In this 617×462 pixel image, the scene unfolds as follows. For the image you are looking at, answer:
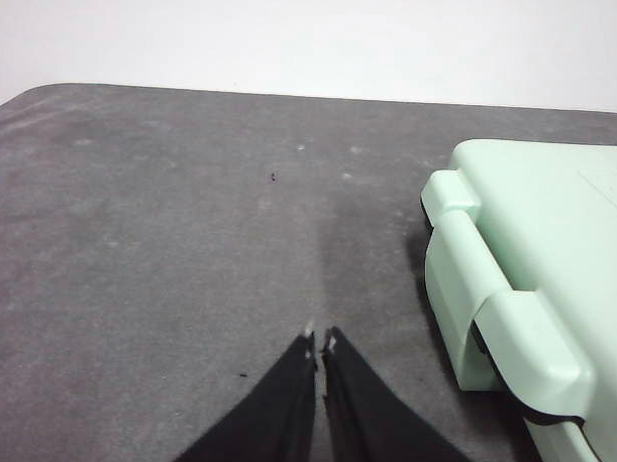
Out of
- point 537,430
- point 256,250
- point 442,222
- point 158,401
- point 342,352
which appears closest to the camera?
point 342,352

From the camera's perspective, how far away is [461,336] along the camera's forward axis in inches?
9.03

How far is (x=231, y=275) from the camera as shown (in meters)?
0.323

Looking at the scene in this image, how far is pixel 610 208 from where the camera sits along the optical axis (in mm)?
252

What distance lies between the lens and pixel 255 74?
0.666 meters

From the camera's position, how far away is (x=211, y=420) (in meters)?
0.229

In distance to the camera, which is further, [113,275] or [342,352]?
[113,275]

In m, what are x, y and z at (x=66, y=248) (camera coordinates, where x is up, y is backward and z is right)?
(-0.013, -0.339, -0.175)

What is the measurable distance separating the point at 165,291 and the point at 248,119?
339 millimetres

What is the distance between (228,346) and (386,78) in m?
0.529

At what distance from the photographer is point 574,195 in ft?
0.867

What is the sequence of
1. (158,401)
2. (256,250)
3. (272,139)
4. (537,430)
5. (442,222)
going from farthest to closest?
(272,139)
(256,250)
(442,222)
(158,401)
(537,430)

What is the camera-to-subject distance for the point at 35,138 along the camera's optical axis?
497mm

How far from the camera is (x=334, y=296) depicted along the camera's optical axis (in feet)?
1.025

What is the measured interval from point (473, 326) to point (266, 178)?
0.284 meters

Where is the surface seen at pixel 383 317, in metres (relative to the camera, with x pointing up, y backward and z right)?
(-0.056, -0.298, 0.049)

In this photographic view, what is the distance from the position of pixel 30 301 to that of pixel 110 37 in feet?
1.527

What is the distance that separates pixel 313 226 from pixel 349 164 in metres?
0.134

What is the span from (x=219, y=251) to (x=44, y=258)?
119 mm

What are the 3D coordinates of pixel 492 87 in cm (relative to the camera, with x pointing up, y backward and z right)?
(21.8, -69.2, 27.8)

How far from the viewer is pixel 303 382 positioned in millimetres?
91

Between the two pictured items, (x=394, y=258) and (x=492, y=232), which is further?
(x=394, y=258)

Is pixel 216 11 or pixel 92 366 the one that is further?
pixel 216 11
